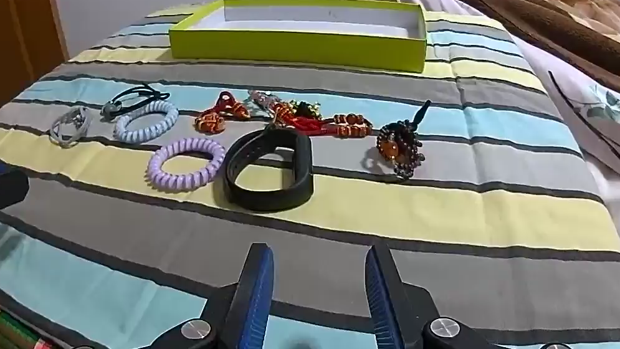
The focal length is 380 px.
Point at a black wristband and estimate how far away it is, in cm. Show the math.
Pixel: (251, 148)
Edges: (222, 169), (311, 169)
Span in the image = 311 − 222 = 89 px
True span ≈ 5.4 cm
Distance from the camera = focal length × true span / span in the image = 380 × 5.4 / 89 = 23.1 cm
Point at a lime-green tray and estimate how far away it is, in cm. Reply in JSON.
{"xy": [400, 23], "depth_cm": 47.8}
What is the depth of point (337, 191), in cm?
22.7
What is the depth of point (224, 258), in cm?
18.4
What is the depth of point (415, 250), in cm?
18.8
